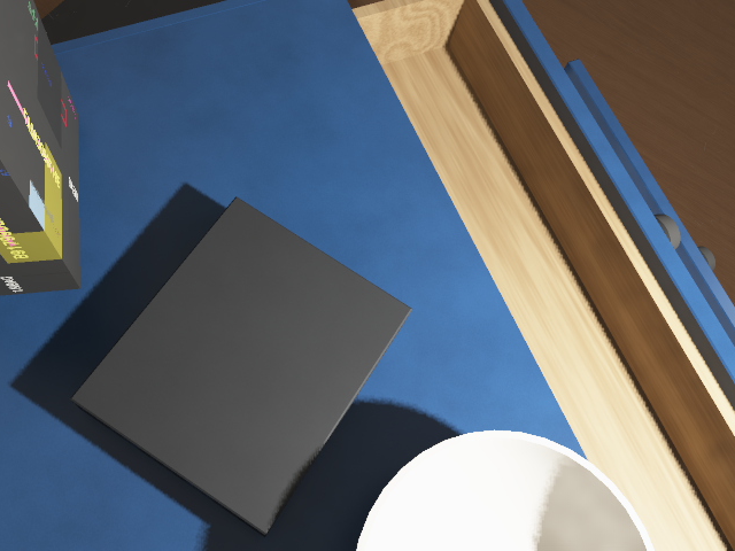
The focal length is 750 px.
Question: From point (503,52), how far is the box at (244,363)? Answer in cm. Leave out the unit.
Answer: 27.5

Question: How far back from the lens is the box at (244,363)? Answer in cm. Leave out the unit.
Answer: 33.7

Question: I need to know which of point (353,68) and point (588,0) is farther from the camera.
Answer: point (588,0)

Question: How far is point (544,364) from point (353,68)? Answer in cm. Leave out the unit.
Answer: 21.4

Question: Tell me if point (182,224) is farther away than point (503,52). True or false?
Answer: false

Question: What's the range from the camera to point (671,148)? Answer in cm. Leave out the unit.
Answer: 175.5

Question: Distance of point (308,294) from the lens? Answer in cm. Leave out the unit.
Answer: 35.4

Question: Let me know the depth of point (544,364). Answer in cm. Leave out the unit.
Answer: 46.7

